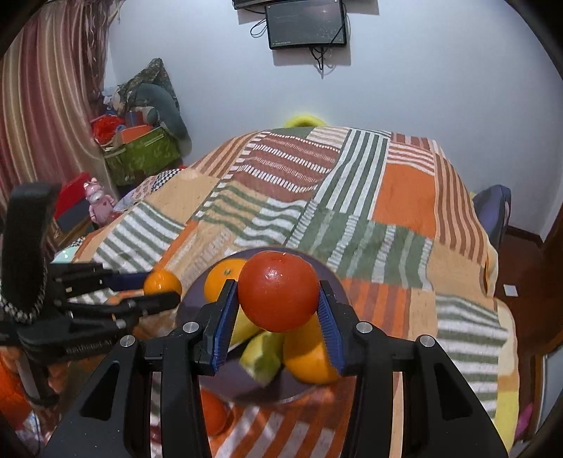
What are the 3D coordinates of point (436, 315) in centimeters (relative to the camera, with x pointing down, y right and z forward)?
(9.0, 17.8, 17.9)

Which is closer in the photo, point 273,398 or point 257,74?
point 273,398

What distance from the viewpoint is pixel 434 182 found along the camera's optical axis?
348mm

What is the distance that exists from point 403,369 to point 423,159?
48.8cm

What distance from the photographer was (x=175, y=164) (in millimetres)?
1524

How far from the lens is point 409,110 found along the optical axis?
2.758 feet

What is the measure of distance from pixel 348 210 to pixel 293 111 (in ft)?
3.265

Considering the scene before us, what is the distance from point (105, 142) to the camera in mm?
1108

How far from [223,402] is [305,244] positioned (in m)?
0.234

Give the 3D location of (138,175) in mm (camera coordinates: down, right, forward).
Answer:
(-309, -733, 972)

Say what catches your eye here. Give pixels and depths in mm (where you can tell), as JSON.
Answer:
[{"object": "plate", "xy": [327, 278]}, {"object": "red tomato", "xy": [278, 291], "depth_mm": 100}, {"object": "orange fruit", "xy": [213, 412], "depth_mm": 124}]

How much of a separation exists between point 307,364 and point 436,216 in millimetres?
324

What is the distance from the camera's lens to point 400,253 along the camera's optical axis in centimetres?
28.6

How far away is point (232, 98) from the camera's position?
3.719 feet

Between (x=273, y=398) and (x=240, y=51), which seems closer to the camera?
(x=273, y=398)

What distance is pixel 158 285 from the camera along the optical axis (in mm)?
166

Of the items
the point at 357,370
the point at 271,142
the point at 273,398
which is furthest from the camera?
the point at 271,142

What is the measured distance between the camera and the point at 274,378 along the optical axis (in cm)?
16.9
